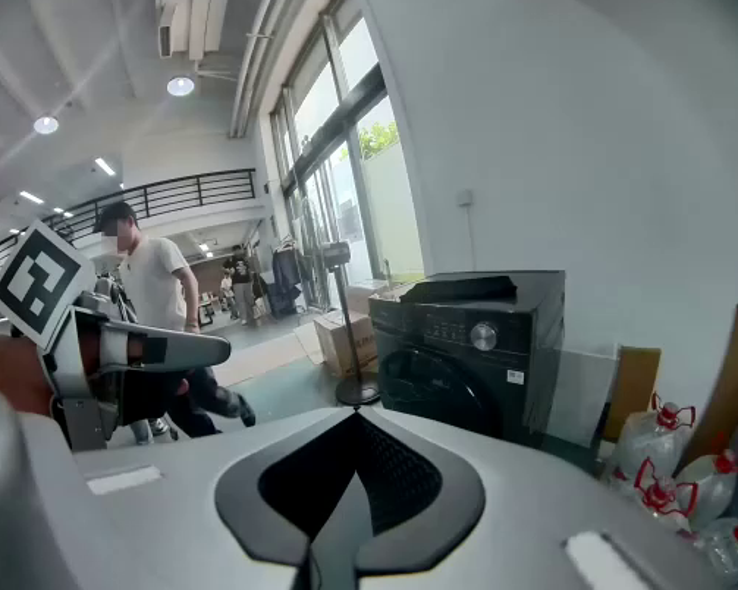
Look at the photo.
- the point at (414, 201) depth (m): 1.44
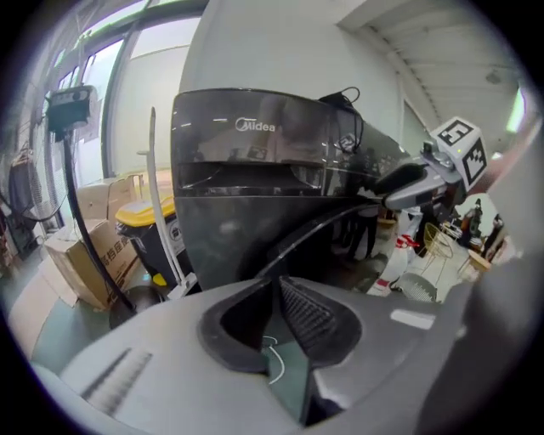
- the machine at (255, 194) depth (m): 0.16
